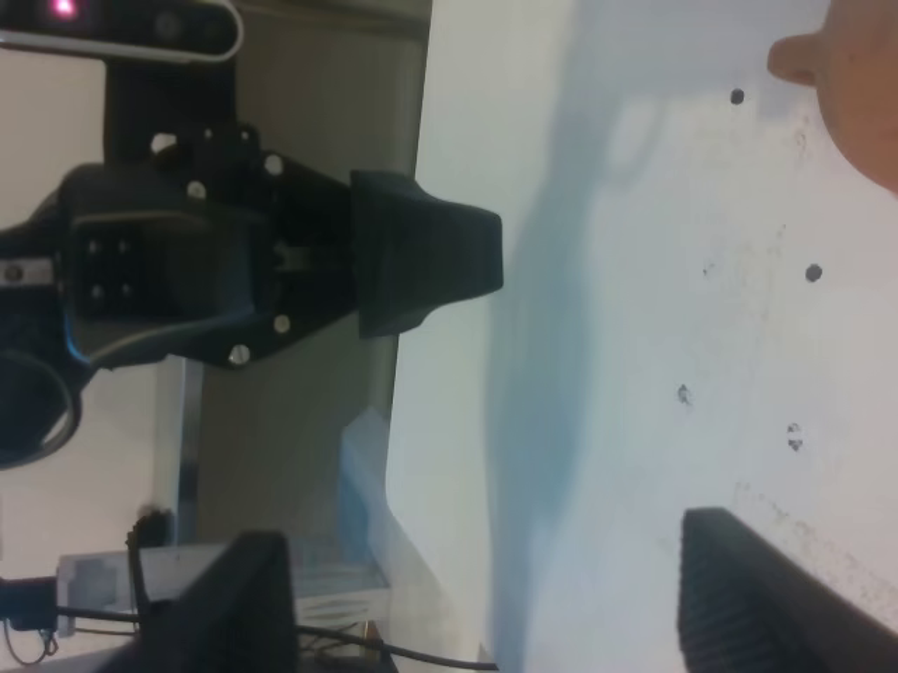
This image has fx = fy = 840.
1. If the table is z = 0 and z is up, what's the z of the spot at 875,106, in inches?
1.5
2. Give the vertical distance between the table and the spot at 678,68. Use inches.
0.0
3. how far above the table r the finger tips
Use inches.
8.4
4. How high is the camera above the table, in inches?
10.4
